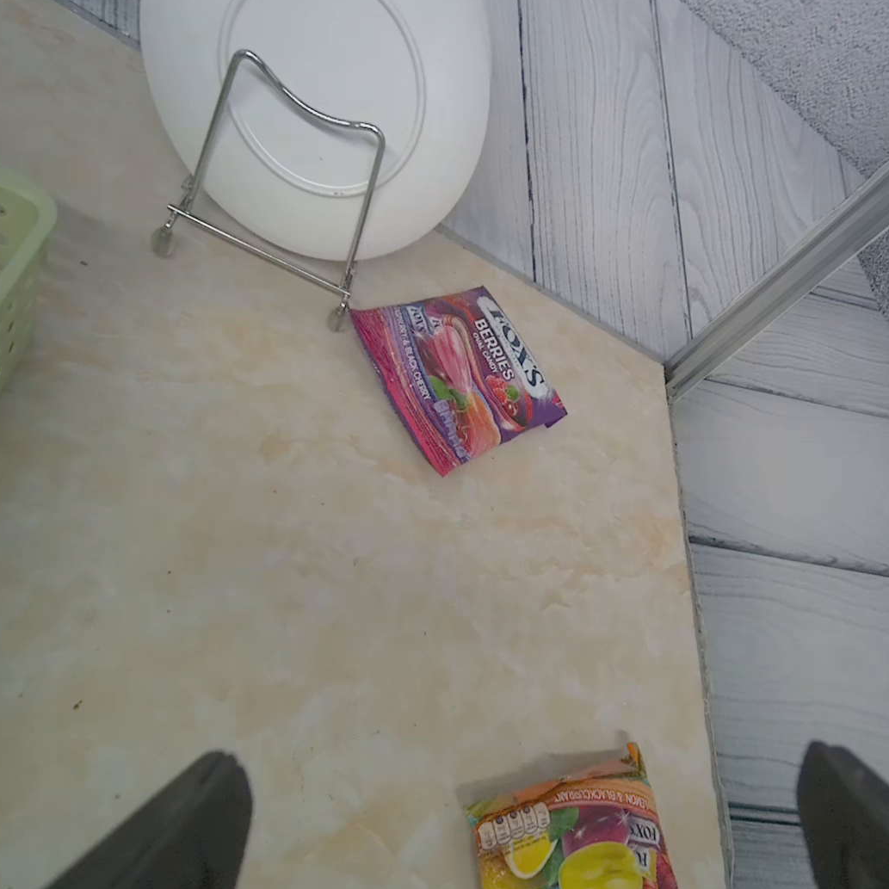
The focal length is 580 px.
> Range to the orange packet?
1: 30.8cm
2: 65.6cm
1
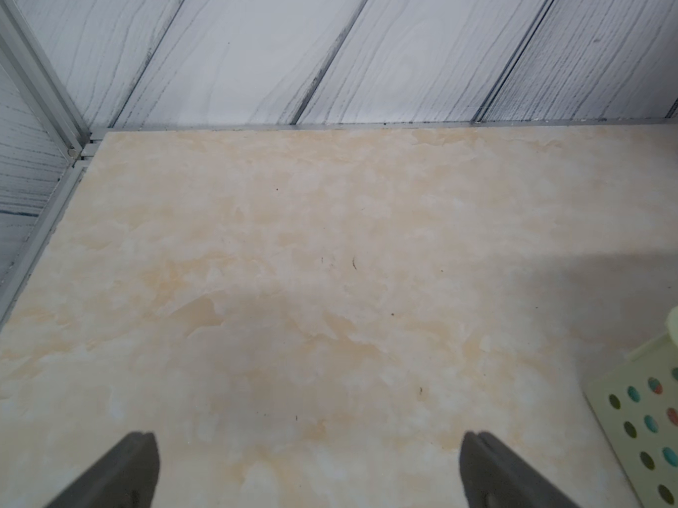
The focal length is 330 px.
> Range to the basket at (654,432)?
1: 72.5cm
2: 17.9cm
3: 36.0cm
2
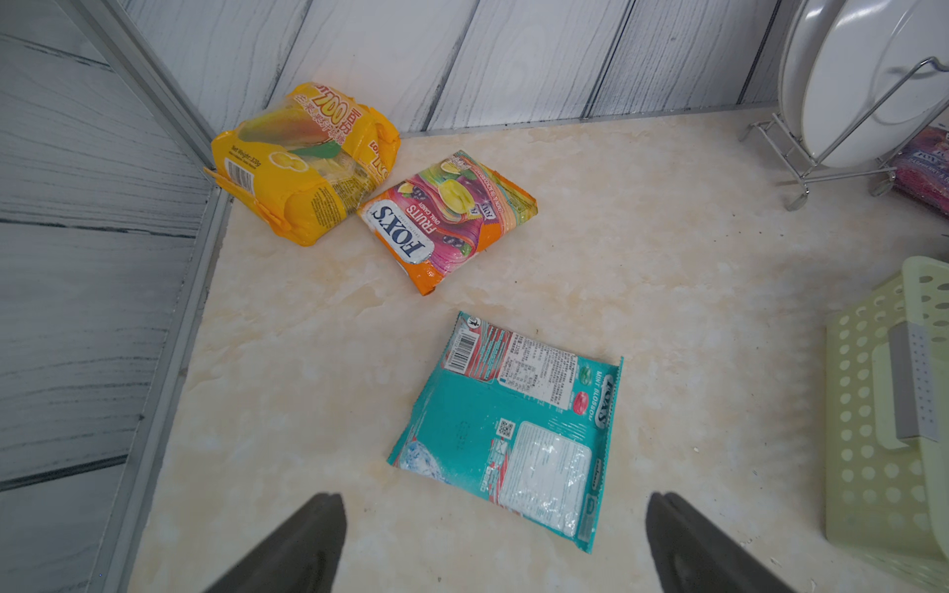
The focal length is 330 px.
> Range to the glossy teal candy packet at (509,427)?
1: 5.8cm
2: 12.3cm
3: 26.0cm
3
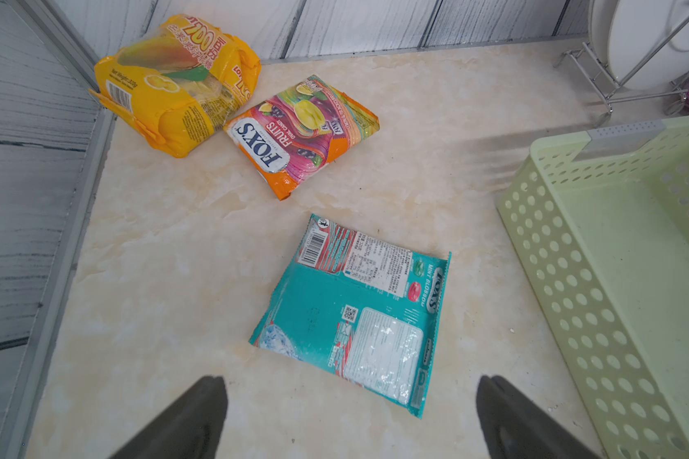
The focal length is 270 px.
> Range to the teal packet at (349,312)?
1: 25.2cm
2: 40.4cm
1
